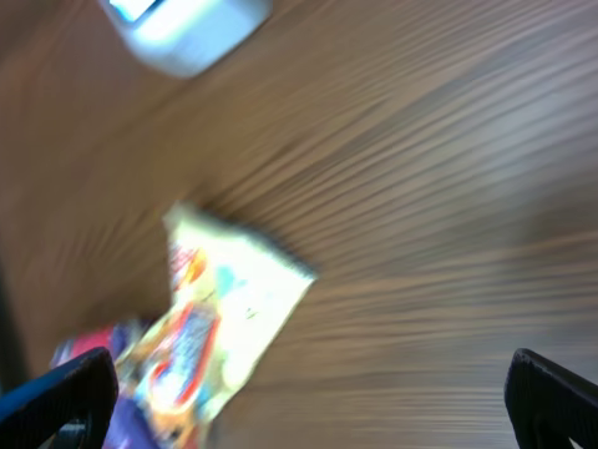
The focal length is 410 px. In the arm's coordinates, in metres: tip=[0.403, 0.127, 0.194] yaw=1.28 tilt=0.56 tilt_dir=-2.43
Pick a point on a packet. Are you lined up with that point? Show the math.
Packet: pixel (186, 363)
Going straight down, the gripper lands at: (452, 239)
Error right in the image ≈ -0.194 m
Error up in the image ≈ -0.112 m
Image right, in the arm's axes = (cos(yaw), sin(yaw)) = (cos(1.28), sin(1.28)) = (0.287, 0.958)
Image up, in the arm's axes = (-sin(yaw), cos(yaw)) = (-0.958, 0.287)
Move = error right × image right + error up × image up = -0.194 × (0.287, 0.958) + (-0.112) × (-0.958, 0.287) = (0.052, -0.218) m
Goal = tip + move = (0.403, 0.127) + (0.052, -0.218) = (0.455, -0.091) m
Distance to move = √(0.052² + (-0.218)²) = 0.224 m
Lined up (within 0.02 m)? 0.224 ≥ 0.02, so no
